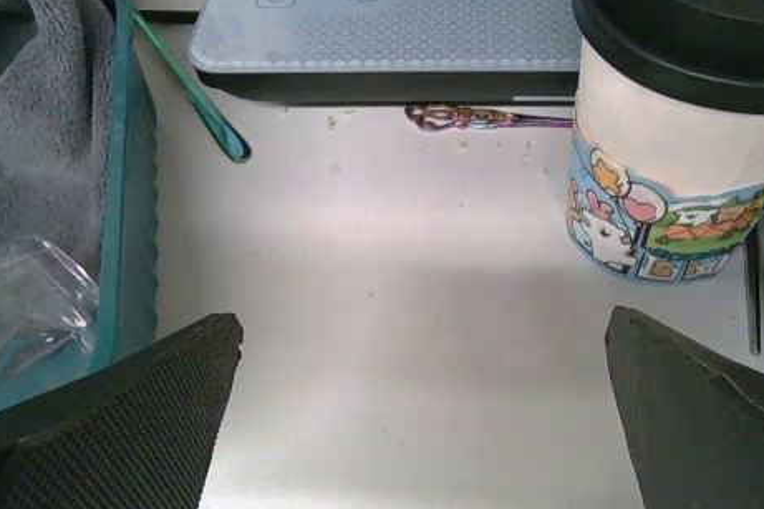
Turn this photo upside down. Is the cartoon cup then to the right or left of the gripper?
left
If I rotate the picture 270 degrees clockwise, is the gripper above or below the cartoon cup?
below
